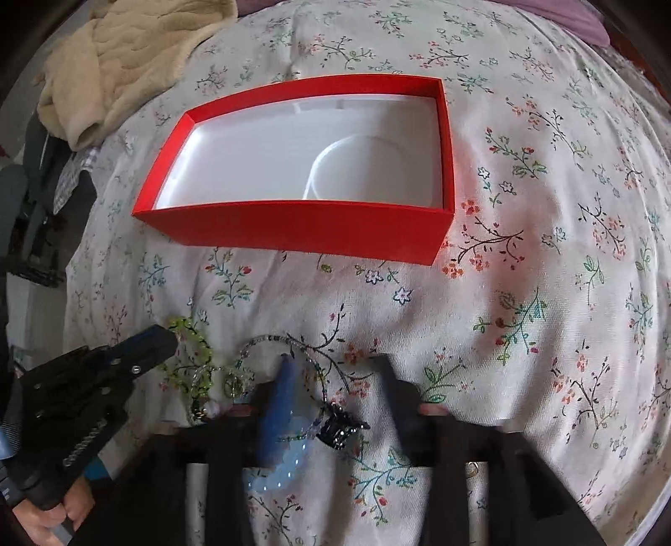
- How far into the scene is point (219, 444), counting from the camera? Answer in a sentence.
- The depth is 2.4 inches.
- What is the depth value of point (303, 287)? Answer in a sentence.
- The depth is 5.7 inches.
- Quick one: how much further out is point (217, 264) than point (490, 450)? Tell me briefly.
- Something like 4.0 inches.
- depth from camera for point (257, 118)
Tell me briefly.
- About 5.3 inches from the camera.
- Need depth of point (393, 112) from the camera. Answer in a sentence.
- It's about 4.5 inches away.
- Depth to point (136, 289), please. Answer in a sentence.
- I'd say 6.9 inches.
